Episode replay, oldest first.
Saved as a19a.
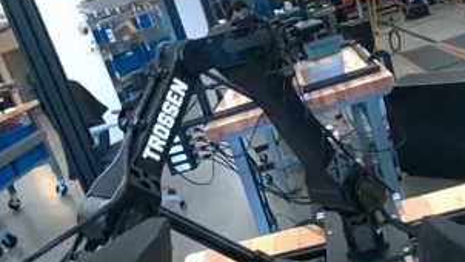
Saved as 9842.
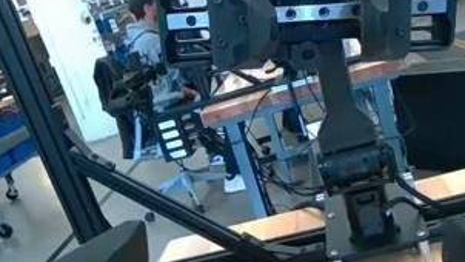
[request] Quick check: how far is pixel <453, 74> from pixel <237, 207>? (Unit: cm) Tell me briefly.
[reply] About 135.6 cm, straight-line.
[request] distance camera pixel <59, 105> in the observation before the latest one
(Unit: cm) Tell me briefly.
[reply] Its depth is about 71.6 cm.
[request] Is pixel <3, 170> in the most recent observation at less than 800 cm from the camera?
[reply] yes
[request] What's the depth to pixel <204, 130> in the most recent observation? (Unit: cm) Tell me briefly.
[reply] I'd say 204.2 cm.
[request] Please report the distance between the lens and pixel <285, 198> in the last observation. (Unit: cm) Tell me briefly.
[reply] 236.6 cm.
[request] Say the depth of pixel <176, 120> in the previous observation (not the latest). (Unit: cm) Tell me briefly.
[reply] That's 53.0 cm.
